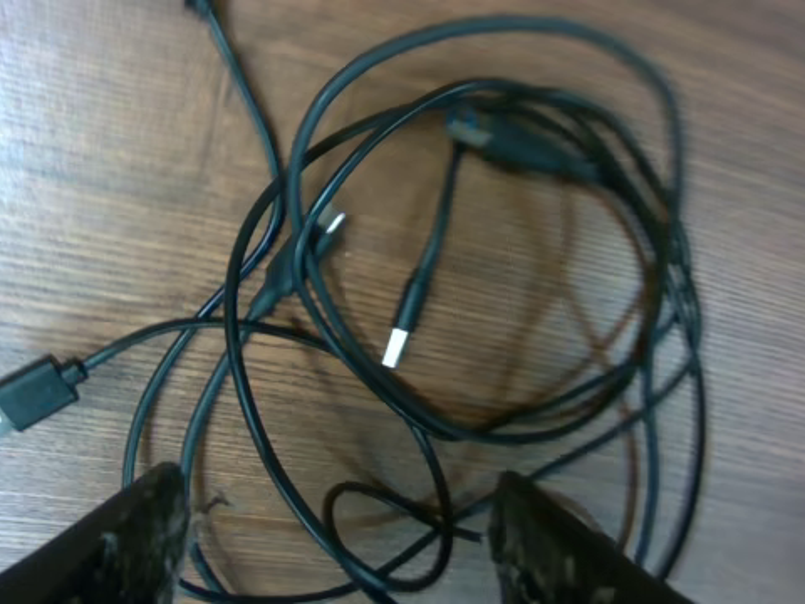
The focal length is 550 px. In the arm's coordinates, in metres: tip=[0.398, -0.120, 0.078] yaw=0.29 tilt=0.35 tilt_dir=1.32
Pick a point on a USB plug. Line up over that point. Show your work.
USB plug: pixel (34, 391)
Where the gripper would land: (294, 365)
Error right in the image ≈ -0.078 m
Error up in the image ≈ -0.003 m
Image right, in the arm's axes = (cos(yaw), sin(yaw)) = (cos(0.29), sin(0.29)) = (0.958, 0.286)
Image up, in the arm's axes = (-sin(yaw), cos(yaw)) = (-0.286, 0.958)
Move = error right · image right + error up · image up = -0.078 · (0.958, 0.286) + (-0.003) · (-0.286, 0.958) = (-0.074, -0.025) m
Target = tip + move = (0.398, -0.120) + (-0.074, -0.025) = (0.324, -0.145) m
Distance to move = √((-0.074)² + (-0.025)²) = 0.078 m
Lined up before the move (within 0.02 m)? 0.078 ≥ 0.02, so no
